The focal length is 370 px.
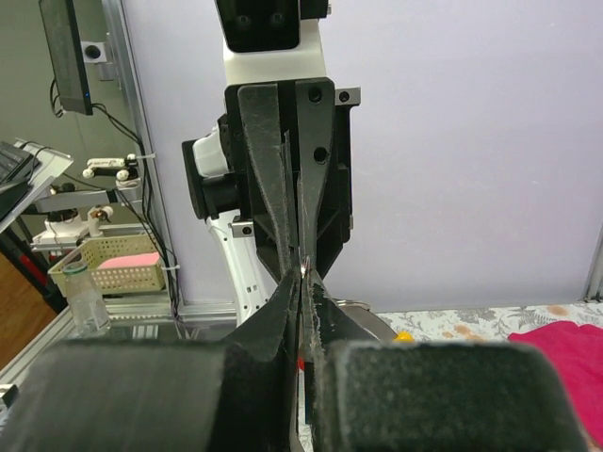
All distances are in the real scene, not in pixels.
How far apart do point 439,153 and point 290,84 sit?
650 millimetres

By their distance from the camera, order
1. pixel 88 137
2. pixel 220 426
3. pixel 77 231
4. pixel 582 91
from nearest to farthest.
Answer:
pixel 220 426, pixel 582 91, pixel 77 231, pixel 88 137

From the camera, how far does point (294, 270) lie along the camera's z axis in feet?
0.465

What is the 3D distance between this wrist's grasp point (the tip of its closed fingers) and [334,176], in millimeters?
86

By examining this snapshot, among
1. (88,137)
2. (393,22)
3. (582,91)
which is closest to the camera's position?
(393,22)

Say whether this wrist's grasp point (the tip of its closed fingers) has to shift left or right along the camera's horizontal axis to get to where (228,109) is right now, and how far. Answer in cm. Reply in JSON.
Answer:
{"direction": "left", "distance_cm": 4.2}

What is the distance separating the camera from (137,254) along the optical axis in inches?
45.28

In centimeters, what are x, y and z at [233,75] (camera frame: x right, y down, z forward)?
(-4.1, -8.9, 21.1)

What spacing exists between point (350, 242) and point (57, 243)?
1041 mm

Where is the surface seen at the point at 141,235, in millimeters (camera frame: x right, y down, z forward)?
(-507, 18, 1144)

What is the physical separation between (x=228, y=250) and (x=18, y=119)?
7.952ft

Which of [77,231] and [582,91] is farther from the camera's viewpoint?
[77,231]

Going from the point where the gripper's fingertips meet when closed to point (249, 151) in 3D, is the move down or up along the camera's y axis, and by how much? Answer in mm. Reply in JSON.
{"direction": "up", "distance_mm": 60}

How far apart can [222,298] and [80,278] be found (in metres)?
0.312

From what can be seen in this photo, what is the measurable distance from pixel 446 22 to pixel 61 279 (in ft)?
3.330

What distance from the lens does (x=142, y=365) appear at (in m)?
0.033

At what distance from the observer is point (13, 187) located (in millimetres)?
588

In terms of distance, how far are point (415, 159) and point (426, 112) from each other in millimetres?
97

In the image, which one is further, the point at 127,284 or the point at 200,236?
the point at 127,284

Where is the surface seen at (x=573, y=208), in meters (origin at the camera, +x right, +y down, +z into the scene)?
(0.607, -0.049, 0.824)

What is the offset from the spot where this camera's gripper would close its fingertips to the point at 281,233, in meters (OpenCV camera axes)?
(-0.011, -0.017, 0.029)

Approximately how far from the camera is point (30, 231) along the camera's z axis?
2028mm

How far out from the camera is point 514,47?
0.697 metres

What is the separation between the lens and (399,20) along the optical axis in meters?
0.681

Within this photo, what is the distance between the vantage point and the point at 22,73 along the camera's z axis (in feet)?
6.949

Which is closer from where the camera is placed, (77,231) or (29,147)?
(29,147)

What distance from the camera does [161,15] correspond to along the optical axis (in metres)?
0.668
